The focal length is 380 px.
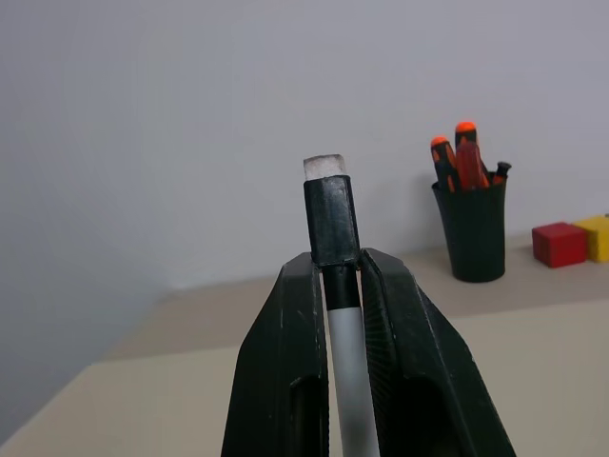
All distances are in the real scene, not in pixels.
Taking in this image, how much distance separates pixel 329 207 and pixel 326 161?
0.52 inches

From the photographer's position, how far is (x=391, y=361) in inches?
2.44

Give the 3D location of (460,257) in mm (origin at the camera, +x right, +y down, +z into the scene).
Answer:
(186, 34, 454)

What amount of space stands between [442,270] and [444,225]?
0.218 feet

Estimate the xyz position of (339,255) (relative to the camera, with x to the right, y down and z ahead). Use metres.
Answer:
(0.009, 0.007, 0.101)

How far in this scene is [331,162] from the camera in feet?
0.347

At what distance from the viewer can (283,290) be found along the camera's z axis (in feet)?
0.259

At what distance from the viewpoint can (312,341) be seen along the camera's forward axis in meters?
0.065

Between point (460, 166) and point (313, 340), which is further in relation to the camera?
point (460, 166)

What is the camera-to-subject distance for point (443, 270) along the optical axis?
0.490 metres

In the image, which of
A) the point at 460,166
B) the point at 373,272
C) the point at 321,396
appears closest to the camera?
the point at 321,396

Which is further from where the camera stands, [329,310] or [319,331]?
[329,310]

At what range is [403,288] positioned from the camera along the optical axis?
76 millimetres

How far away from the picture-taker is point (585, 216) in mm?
520

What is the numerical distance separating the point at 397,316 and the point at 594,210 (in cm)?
59.0

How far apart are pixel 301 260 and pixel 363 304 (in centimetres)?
2.0

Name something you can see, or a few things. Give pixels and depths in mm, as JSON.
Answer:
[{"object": "marker", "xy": [331, 213], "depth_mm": 103}]

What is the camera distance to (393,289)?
0.076 metres
